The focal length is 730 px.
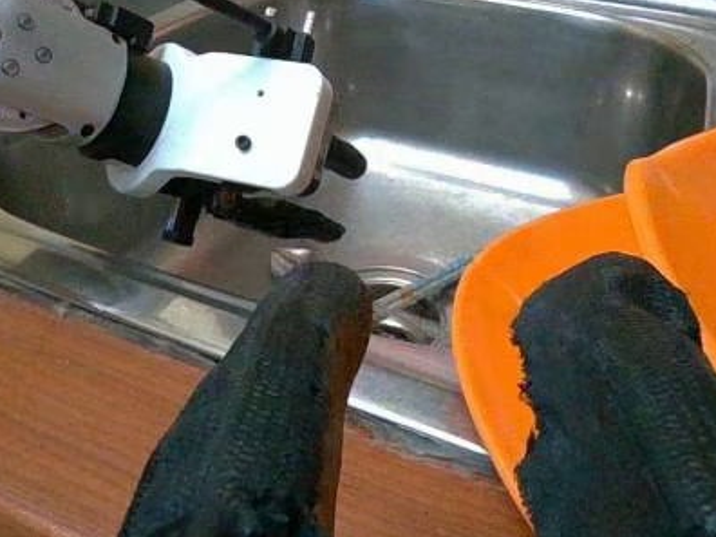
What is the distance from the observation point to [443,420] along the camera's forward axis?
20.9 centimetres

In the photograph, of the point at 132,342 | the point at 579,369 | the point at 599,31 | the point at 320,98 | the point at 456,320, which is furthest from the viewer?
the point at 599,31

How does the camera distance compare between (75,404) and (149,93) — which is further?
(149,93)

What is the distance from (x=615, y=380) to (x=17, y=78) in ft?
0.803

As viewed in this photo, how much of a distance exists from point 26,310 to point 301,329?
0.195 m

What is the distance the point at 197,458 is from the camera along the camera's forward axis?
6.8 centimetres

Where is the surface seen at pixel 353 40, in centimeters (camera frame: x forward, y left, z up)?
(58.2, 0.4, 18.6)

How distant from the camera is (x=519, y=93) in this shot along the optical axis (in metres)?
0.549

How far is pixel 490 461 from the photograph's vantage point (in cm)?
19.7

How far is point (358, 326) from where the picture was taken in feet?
0.317

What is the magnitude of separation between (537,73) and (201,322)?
38.6cm

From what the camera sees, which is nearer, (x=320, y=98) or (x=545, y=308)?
(x=545, y=308)

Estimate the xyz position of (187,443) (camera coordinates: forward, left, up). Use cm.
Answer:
(7.0, 1.6, -1.6)

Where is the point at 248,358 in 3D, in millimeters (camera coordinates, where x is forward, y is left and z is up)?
(78, 12, -9)

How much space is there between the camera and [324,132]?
27.3cm

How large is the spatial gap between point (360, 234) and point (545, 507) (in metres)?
0.478

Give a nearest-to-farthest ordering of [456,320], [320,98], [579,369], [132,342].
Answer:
[579,369] < [456,320] < [132,342] < [320,98]

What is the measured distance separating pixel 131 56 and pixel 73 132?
38 mm

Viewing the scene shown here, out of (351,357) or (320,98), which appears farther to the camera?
(320,98)

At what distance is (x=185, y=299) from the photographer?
0.250 meters

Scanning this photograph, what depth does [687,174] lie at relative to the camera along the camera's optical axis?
0.675 feet

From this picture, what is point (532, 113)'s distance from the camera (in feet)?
1.810

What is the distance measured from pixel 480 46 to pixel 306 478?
526 millimetres
